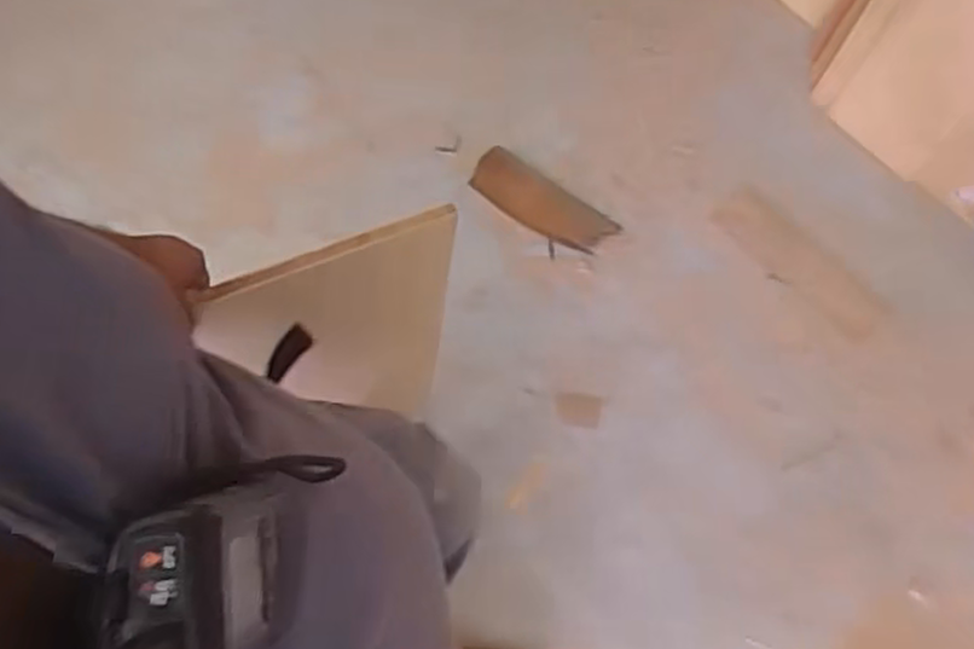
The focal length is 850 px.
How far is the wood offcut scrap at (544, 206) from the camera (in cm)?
170.4
